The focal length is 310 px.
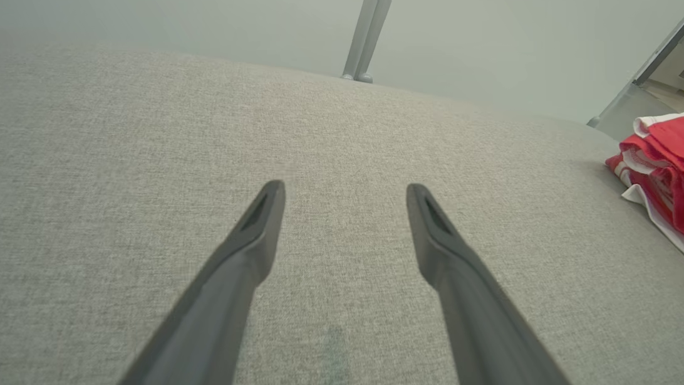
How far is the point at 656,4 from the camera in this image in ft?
2.430

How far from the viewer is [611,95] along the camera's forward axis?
3.140ft

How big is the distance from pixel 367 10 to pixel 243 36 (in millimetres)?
250

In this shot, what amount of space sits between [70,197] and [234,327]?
0.155 meters

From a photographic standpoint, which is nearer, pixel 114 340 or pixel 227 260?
pixel 227 260

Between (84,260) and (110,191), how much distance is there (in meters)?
0.043

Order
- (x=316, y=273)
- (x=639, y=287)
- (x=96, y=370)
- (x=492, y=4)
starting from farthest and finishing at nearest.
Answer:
(x=492, y=4) > (x=639, y=287) > (x=316, y=273) > (x=96, y=370)

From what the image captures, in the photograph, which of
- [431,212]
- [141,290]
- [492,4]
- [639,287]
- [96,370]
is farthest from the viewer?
[492,4]

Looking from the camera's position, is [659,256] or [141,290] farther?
[659,256]

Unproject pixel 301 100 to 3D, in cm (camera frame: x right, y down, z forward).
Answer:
(-3.9, -8.9, 29.1)

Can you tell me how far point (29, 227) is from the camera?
141 millimetres

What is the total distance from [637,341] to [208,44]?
2.282 ft

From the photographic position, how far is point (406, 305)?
174 mm

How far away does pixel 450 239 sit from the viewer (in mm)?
80

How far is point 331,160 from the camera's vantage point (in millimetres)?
236

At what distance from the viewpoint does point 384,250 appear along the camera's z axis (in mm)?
193

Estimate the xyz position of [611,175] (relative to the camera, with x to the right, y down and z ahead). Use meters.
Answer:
(0.337, -0.021, 0.376)

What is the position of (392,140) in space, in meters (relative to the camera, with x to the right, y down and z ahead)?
(0.047, -0.048, 0.282)

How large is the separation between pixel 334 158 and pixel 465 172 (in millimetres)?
125

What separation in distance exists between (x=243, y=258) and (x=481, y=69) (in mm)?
859

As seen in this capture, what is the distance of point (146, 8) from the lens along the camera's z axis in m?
0.491

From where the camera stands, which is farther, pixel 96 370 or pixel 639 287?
pixel 639 287

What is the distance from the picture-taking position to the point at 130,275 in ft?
0.466
